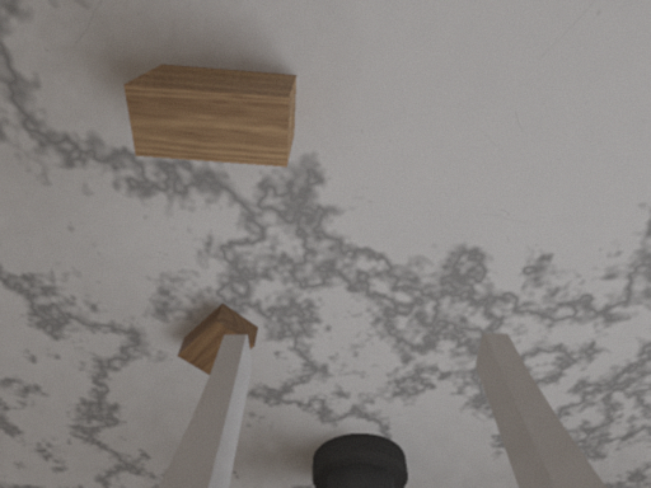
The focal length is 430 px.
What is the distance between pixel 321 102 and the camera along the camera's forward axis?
23.5 centimetres

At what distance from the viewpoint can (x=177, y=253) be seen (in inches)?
11.37

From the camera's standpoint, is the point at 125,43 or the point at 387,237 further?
the point at 387,237

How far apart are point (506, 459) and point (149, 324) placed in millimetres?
350

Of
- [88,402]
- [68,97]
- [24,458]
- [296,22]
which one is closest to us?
[296,22]

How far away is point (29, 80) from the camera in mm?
230

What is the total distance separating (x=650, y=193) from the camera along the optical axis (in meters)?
0.262

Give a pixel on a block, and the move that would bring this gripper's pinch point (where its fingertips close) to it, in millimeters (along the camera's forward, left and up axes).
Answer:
[211, 334], offset (161, 93, -29)

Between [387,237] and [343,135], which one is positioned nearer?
[343,135]

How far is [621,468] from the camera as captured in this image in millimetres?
417

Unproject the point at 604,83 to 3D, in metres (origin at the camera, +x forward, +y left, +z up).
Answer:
(0.228, -0.148, 0.086)

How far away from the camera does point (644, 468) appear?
417 mm

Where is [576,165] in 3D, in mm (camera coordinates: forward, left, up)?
(253, -148, 46)

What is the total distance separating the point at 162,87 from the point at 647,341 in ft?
1.229

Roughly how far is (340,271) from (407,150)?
0.309ft

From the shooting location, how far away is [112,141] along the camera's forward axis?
248 mm

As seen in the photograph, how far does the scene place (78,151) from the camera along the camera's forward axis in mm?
251

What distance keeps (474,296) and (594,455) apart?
242 mm
